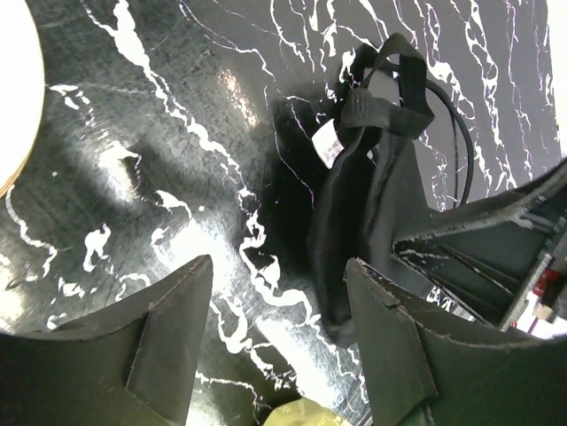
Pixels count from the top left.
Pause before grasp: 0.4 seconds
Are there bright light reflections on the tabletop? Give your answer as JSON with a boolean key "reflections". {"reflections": true}
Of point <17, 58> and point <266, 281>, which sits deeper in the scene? point <266, 281>
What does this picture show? A dark gripper reaches over a glossy black surface with white marble-like veins, where a black fabric item with a white tag lies near a partly visible yellow object and a round white object.
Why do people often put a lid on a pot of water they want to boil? The lid traps heat, so the water boils sooner.
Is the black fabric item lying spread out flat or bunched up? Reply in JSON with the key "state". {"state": "bunched up"}
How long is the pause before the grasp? 0.4 seconds
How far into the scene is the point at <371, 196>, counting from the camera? 9.4 inches
